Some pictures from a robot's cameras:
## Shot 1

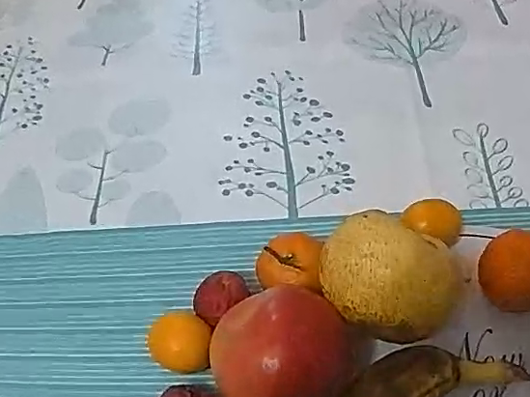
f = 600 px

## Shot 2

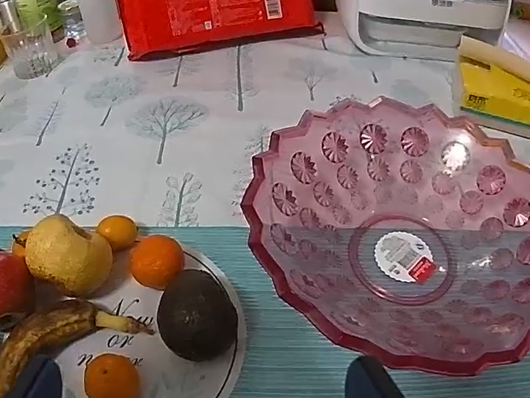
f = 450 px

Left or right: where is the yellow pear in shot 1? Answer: right
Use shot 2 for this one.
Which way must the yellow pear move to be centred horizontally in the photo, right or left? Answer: right
